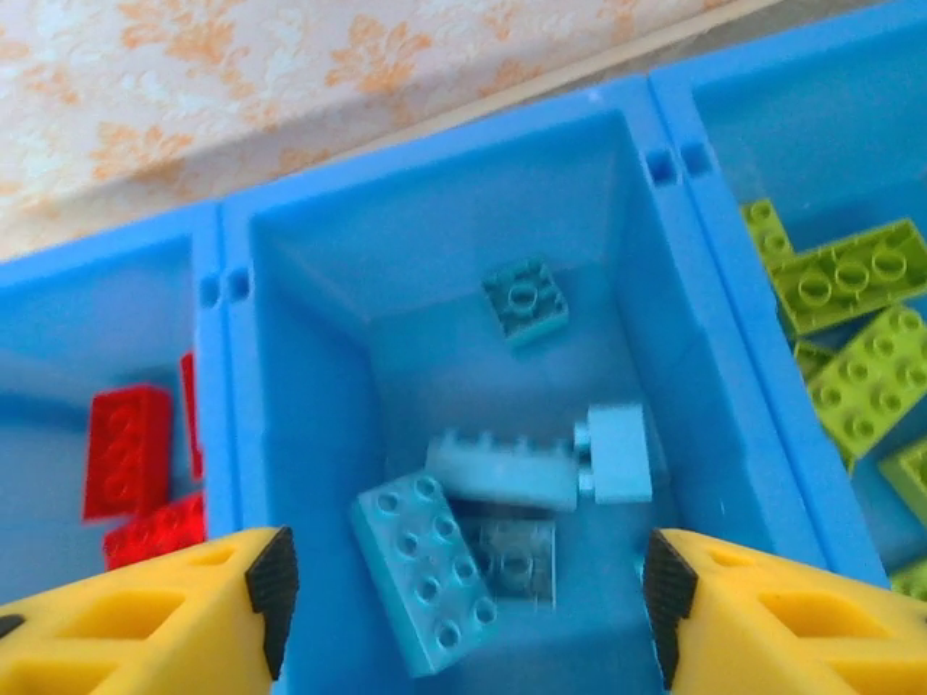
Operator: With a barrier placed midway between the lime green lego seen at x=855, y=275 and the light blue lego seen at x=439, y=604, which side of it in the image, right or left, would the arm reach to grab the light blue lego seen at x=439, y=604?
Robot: left
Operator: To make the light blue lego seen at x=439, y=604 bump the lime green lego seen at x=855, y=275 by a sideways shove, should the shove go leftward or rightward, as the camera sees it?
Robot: rightward
